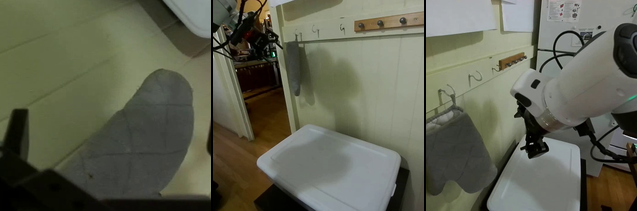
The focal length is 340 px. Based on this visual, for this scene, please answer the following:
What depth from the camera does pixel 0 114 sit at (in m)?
0.392

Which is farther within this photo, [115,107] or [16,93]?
[115,107]

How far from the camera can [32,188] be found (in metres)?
0.090

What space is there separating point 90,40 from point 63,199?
489mm

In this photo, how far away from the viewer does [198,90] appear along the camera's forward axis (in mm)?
660

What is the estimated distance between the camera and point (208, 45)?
2.519ft

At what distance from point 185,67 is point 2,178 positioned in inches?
23.98

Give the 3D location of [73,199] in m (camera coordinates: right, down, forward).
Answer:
(-0.009, 0.024, 0.088)

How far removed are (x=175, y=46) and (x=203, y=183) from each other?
28.2 centimetres

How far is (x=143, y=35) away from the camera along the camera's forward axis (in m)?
0.652

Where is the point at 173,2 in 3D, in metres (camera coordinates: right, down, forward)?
(0.117, -0.180, 0.602)

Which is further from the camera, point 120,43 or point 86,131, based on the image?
point 120,43

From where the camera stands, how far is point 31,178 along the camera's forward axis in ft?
0.308

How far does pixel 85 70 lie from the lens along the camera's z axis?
51.4 centimetres

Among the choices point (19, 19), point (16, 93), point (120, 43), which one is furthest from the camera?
point (120, 43)

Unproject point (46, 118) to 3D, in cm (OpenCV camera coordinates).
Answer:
(-7.6, 1.7, 42.7)

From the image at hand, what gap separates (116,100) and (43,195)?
1.428ft

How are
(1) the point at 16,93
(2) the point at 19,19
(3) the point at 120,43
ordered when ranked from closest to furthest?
(1) the point at 16,93
(2) the point at 19,19
(3) the point at 120,43

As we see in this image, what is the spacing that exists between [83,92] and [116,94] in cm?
6.3

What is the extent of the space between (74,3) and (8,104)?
25.9 centimetres

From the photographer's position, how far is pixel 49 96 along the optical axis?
449mm

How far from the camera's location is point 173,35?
0.715m
